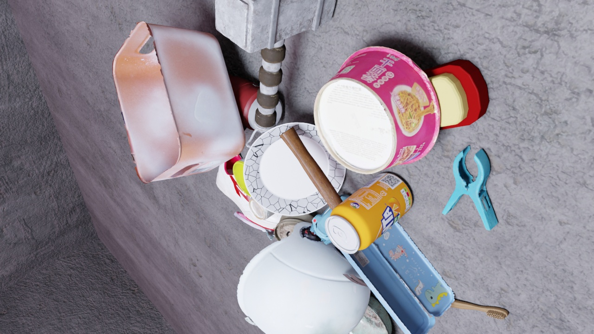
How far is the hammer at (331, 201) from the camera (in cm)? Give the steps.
Opposite edges: (290, 128), (365, 285)
Actual span parallel to the image plane ≈ 30.6 cm
Span in the image = √((365 − 290)² + (285 − 128)²) = 174 px
Focal length ≈ 430 px
Distance from the camera = focal length × actual span / span in the image = 430 × 30.6 / 174 = 75.6 cm
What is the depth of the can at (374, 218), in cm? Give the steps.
Opposite edges: (330, 241), (407, 185)
Actual span parallel to the image plane ≈ 15.4 cm
Span in the image = √((407 − 330)² + (241 − 185)²) = 95 px
Distance from the camera = focal length × actual span / span in the image = 430 × 15.4 / 95 = 69.7 cm
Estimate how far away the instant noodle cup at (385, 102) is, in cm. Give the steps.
Opposite edges: (313, 110), (440, 110)
Actual span parallel to the image plane ≈ 17.5 cm
Span in the image = 440 − 313 = 127 px
Distance from the camera = focal length × actual span / span in the image = 430 × 17.5 / 127 = 59.3 cm
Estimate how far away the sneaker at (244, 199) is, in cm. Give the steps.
Opposite edges: (225, 162), (272, 231)
Actual span parallel to the image plane ≈ 19.6 cm
Span in the image = √((272 − 225)² + (231 − 162)²) = 83 px
Distance from the camera = focal length × actual span / span in the image = 430 × 19.6 / 83 = 101.5 cm
